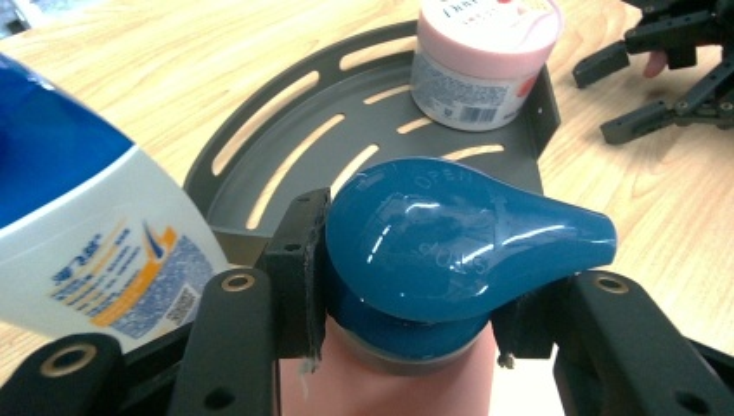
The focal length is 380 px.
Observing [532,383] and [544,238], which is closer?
[544,238]

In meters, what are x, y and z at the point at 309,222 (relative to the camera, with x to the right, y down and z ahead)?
(-0.014, 0.003, 0.088)

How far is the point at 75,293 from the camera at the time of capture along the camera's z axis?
0.319ft

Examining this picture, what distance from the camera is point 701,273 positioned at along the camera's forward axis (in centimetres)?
23.4

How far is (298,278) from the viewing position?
0.08 metres

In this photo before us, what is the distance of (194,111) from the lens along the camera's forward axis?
0.959 feet

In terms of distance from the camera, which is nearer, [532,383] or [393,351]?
[393,351]

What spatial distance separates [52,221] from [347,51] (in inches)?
9.69

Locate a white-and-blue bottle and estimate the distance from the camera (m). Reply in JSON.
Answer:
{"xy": [78, 208], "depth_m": 0.089}

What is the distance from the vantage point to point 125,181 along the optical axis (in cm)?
10.1

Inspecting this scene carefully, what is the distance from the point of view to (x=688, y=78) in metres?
0.34

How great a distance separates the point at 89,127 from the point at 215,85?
24.2 centimetres

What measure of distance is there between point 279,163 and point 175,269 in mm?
145

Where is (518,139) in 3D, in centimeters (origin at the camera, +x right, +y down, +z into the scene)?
(11.5, -5.2, 28.5)

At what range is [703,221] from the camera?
0.26m

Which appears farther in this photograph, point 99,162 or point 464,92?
point 464,92

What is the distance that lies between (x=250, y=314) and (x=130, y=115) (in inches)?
11.50

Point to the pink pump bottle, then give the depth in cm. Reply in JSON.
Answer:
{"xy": [390, 371], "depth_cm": 9.0}

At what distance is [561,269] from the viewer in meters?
0.07
